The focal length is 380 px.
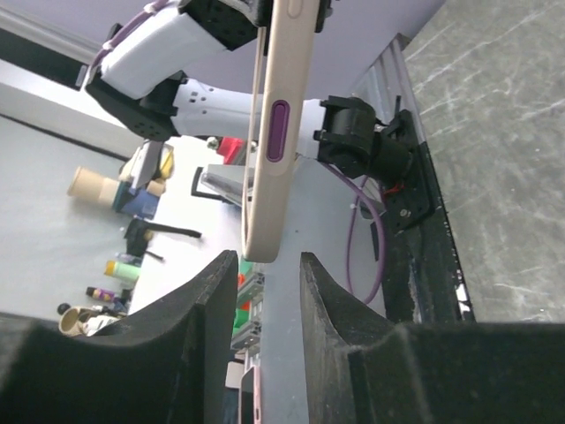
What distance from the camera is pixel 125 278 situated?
2.589m

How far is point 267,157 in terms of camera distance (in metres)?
0.119

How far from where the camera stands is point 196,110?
19.06 inches

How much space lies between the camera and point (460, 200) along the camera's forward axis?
446 mm

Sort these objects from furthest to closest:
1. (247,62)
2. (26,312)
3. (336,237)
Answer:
(26,312) → (247,62) → (336,237)

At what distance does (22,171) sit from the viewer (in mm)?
2882

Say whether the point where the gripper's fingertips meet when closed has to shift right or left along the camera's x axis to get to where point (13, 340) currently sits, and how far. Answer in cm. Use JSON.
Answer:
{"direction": "left", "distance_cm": 1.8}

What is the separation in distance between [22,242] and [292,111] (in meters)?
3.069

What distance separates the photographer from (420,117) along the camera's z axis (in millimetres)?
567

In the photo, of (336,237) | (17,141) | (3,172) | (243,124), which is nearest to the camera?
(243,124)

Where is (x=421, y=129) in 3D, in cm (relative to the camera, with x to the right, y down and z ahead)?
(20.2, -12.0, 55.4)

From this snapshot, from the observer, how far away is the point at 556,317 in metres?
0.314

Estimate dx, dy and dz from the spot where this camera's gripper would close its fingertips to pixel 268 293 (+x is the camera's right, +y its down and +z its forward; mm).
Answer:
(-25, 162, 699)

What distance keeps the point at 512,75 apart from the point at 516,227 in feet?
0.609

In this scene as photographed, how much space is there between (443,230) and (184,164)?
9.513 ft

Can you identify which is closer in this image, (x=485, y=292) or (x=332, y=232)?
(x=485, y=292)

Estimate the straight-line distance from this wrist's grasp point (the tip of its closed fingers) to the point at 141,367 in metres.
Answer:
0.101

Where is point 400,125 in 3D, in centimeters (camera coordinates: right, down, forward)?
(17.8, -13.0, 57.6)

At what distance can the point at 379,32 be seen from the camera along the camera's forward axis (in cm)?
69.8

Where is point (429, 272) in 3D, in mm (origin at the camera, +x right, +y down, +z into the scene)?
(173, 71, 451)

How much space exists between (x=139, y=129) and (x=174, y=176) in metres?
2.668

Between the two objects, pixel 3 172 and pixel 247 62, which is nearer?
pixel 247 62

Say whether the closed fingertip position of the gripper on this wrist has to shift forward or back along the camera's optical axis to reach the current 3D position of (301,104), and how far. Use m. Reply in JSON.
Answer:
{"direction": "back", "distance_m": 0.036}

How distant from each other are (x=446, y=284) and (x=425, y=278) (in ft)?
0.104

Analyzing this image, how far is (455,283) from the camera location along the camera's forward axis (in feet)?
1.356

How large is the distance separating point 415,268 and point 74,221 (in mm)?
2920

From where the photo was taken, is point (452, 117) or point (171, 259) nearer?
point (452, 117)
